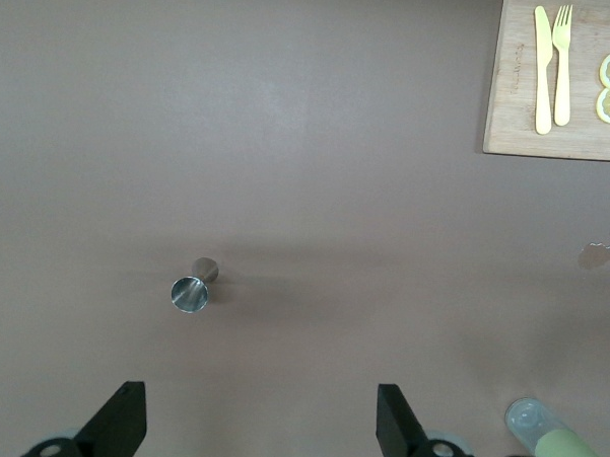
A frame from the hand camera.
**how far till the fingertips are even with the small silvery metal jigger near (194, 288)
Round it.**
Only counting the approach direction, the small silvery metal jigger near (194, 288) is forward of the fingertip plane by 34 centimeters.

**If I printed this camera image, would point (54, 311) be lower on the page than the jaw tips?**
No.

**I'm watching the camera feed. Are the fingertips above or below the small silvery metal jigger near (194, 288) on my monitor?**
The fingertips appear below the small silvery metal jigger near (194, 288) in the photo.

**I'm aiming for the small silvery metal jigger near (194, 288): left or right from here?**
The small silvery metal jigger near (194, 288) is positioned to the gripper's left.

